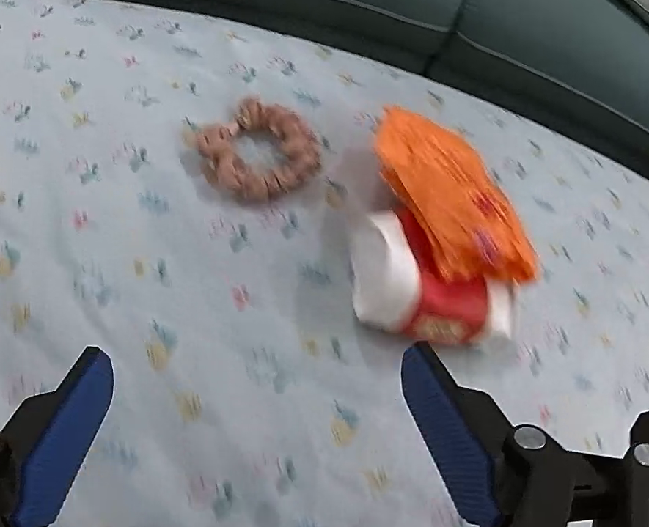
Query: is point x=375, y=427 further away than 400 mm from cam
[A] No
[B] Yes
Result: [A] No
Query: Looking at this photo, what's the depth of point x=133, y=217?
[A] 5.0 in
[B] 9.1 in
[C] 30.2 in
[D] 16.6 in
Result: [B] 9.1 in
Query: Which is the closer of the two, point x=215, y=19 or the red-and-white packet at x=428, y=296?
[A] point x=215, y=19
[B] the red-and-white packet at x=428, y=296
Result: [B] the red-and-white packet at x=428, y=296
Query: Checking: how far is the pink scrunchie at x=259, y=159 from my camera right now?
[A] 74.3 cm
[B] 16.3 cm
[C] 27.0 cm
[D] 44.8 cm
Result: [C] 27.0 cm
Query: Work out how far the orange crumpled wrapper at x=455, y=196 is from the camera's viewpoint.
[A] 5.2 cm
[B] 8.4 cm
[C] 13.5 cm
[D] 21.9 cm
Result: [D] 21.9 cm
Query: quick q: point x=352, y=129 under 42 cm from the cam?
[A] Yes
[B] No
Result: [A] Yes
